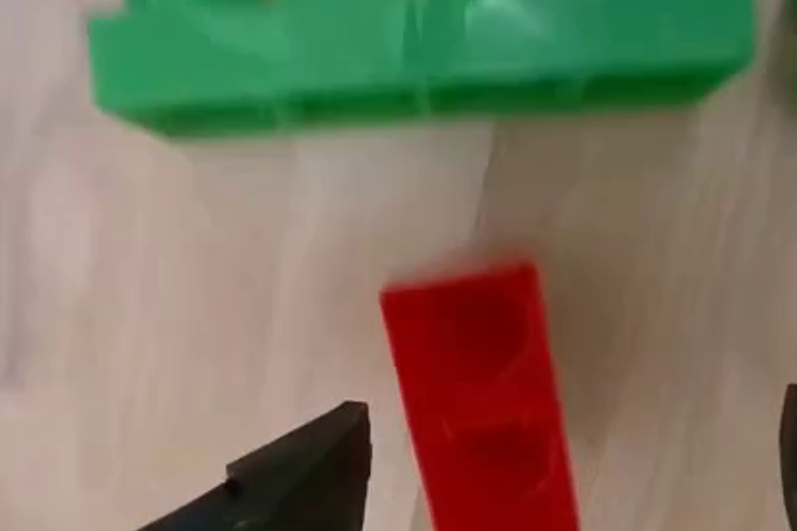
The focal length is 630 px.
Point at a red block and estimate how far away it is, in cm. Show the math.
Position in the image: (467, 321)
Edges: (409, 426), (558, 401)
Size in the image = sqrt((558 - 409)^2 + (426 - 401)^2) = 151 px
Real size: about 3.3 cm
Distance = focal length * real size / size in the image = 630 * 3.3 / 151 = 13.8 cm
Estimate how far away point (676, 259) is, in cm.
16.5
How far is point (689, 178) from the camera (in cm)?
16.0
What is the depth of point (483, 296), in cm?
13.3
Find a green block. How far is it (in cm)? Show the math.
Position in the image: (222, 60)
Edges: (91, 57), (749, 57)
Size in the image = 749 - 91 = 658 px
Real size: about 13.2 cm
Distance = focal length * real size / size in the image = 630 * 13.2 / 658 = 12.6 cm
